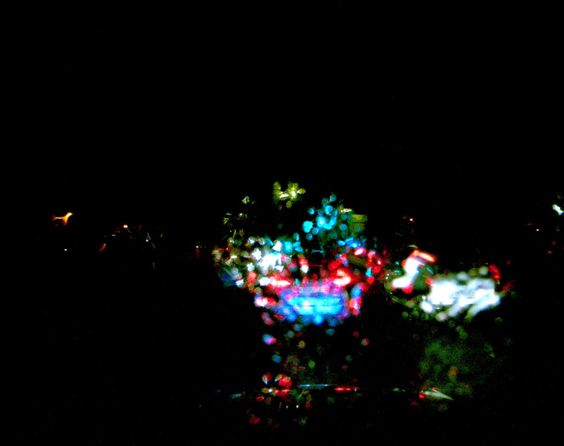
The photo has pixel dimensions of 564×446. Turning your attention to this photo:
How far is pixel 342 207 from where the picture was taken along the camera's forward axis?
141ft

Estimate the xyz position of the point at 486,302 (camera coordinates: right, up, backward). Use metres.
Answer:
(4.05, -1.53, -6.43)

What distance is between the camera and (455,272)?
6.52 m

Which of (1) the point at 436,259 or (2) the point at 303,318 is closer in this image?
(2) the point at 303,318

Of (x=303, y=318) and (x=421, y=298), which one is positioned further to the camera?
(x=421, y=298)

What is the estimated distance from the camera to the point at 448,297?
6489mm

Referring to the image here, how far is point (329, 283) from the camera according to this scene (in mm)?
6160

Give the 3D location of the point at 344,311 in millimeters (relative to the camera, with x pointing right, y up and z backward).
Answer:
(1112, -1546, -6026)

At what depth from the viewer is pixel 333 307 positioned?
6028 mm

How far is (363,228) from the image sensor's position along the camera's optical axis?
42.7 m

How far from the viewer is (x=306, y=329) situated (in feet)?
19.7

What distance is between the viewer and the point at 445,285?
21.4 feet

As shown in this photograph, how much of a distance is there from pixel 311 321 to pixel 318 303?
0.34 m

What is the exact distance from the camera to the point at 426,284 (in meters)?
6.60

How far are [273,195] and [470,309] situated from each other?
1228 centimetres

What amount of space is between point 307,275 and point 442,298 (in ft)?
9.12

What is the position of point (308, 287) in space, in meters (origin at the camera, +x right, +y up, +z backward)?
(0.48, -1.13, -6.16)

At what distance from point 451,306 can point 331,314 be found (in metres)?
2.50

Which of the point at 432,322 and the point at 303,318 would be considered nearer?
the point at 303,318

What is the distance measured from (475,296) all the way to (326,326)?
121 inches

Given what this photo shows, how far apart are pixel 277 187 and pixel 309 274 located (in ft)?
38.3
